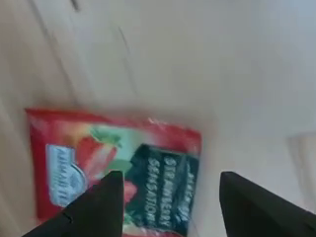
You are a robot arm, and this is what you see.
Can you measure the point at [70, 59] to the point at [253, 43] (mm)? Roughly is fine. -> 68
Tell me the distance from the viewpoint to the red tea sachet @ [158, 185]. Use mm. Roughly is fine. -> 132
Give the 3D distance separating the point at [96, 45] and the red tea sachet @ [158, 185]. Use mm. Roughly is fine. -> 61
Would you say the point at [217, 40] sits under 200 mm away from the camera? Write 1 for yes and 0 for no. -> 1
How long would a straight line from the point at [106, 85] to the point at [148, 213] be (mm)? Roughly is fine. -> 58
